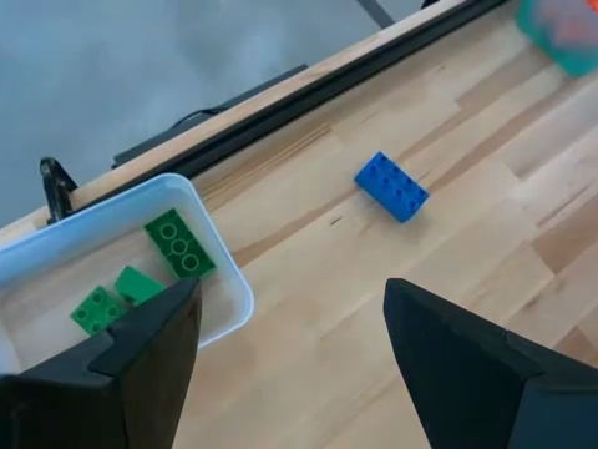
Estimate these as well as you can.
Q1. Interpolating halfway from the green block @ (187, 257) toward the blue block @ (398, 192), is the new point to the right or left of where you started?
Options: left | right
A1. right

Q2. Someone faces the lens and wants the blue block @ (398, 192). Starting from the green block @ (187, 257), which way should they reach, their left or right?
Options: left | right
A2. left

